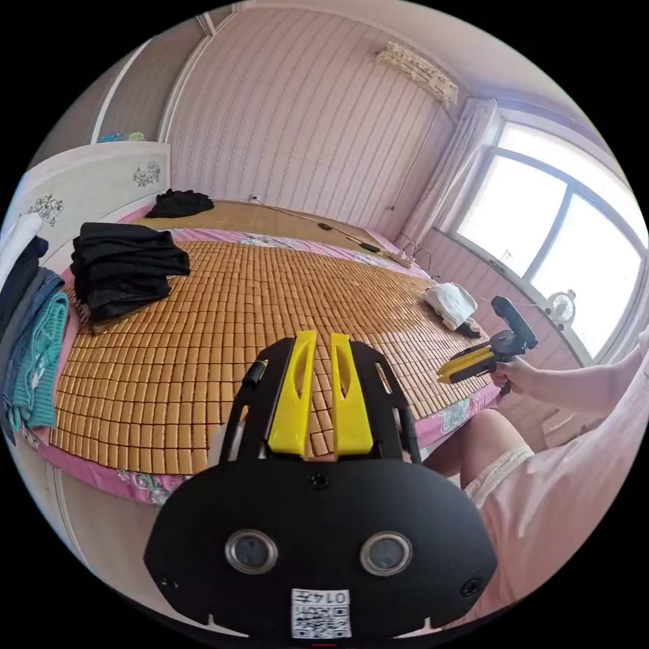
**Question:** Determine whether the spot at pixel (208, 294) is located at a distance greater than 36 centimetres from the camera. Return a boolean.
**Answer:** true

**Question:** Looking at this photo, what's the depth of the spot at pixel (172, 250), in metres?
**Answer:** I'd say 0.370 metres.

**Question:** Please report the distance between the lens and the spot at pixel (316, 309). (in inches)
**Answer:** 22.8 inches or so.

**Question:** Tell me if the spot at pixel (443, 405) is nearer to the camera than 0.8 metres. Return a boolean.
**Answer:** true

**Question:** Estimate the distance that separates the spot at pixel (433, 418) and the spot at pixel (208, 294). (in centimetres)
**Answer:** I get 68.8 centimetres.

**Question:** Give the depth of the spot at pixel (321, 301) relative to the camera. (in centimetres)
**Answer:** It's about 61.8 centimetres away.

